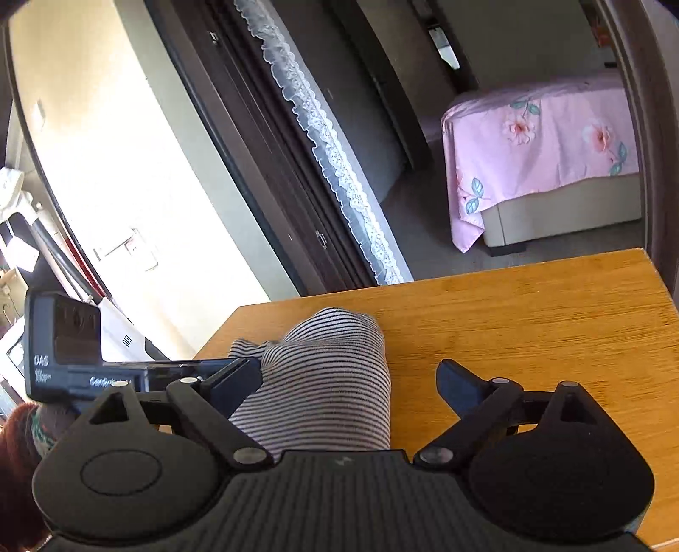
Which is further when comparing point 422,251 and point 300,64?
point 422,251

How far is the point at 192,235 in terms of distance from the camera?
2.001 ft

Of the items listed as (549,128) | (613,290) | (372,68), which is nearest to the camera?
(613,290)

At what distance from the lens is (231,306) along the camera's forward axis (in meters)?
0.708

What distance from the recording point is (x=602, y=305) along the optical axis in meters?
0.201

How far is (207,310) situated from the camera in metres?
0.757

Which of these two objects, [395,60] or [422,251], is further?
[395,60]

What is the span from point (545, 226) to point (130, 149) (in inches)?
51.83

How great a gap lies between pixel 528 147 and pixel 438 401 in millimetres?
991

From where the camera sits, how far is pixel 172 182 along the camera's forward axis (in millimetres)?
540

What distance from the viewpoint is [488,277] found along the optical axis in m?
0.304

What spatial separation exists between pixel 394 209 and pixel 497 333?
2017 millimetres

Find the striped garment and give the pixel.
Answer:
(326, 381)

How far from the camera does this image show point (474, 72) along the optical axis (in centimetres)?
228.5

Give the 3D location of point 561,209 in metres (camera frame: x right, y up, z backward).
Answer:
(0.798, 0.291, -0.939)

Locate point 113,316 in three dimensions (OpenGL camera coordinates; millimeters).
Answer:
(-621, -75, -691)

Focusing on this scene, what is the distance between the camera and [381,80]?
8.981 feet

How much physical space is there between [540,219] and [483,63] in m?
2.255
